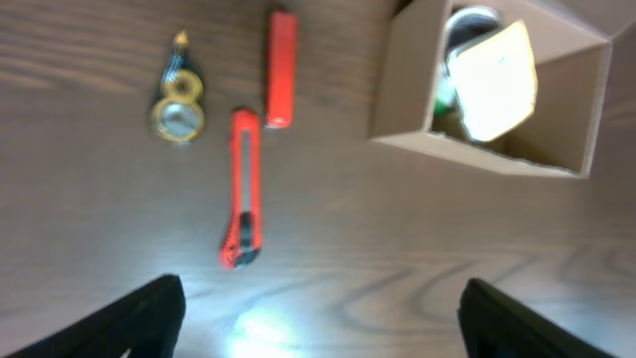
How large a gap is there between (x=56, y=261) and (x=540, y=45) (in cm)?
51.1

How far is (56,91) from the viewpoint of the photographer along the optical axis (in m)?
0.263

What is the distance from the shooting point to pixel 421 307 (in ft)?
1.243

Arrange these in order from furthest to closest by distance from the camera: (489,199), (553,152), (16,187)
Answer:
(489,199)
(553,152)
(16,187)

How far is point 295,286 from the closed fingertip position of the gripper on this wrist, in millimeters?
250

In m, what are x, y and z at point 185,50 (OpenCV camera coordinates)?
(-0.120, -0.115, 0.285)

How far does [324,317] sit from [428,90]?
0.813 ft

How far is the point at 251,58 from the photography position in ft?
1.014

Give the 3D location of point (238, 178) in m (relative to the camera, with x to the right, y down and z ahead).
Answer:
(-0.076, -0.001, 0.301)

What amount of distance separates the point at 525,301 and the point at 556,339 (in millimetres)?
452

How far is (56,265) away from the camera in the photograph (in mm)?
268

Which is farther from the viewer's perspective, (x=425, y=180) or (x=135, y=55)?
(x=425, y=180)

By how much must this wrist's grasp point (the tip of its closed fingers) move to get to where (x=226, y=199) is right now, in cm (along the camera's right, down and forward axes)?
(-8.9, -1.5, 21.2)

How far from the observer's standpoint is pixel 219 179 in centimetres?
30.4

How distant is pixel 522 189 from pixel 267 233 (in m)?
0.332

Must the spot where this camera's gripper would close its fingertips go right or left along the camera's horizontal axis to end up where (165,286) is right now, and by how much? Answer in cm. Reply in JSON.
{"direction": "left", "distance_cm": 4.2}

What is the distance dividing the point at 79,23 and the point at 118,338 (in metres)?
0.302

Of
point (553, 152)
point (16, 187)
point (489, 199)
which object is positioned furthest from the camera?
point (489, 199)

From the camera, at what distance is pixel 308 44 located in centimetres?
32.5

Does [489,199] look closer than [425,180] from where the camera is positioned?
No

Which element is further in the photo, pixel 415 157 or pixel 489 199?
pixel 489 199

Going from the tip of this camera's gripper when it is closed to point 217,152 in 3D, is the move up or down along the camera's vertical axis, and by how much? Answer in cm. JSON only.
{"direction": "up", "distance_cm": 5.9}

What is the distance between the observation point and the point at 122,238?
11.11 inches

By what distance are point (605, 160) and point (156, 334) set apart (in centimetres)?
59.7

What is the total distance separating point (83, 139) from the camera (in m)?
0.270

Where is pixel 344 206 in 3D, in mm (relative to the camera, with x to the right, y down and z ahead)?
(25, 28, 344)

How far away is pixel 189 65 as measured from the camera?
28.8 centimetres
